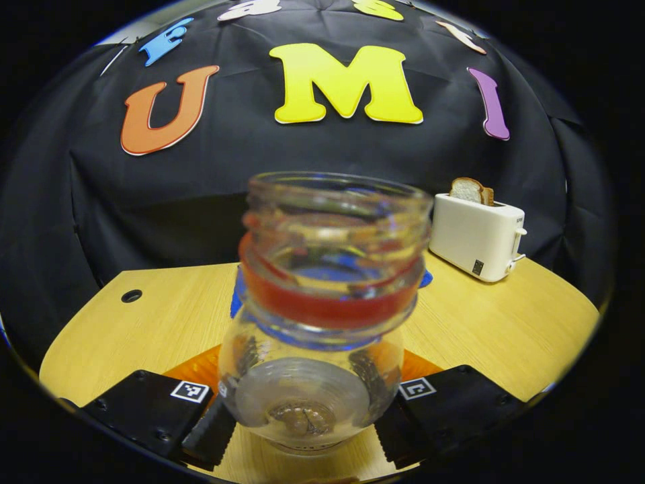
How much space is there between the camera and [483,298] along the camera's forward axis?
0.279 m

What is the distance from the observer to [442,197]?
1.335ft

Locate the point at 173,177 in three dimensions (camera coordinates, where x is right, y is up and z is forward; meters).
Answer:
(-0.317, 0.163, 0.363)

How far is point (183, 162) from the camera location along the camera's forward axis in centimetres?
35.7

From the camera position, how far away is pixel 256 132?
1.174 feet

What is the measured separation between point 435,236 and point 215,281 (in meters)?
0.488

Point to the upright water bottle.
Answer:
(324, 296)

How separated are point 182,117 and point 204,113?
5.9 cm

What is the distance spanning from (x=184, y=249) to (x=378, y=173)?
48.5 cm

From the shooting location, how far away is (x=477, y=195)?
1.123ft

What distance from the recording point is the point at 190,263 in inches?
18.16

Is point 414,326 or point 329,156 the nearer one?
point 414,326

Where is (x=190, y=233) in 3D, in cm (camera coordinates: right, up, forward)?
(-30.2, 2.4, 42.6)

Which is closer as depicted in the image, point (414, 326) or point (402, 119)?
point (414, 326)

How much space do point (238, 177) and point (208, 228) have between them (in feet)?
0.488

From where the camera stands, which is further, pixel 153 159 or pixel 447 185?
pixel 447 185

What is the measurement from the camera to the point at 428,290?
327 mm

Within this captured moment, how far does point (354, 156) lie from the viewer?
39.6cm
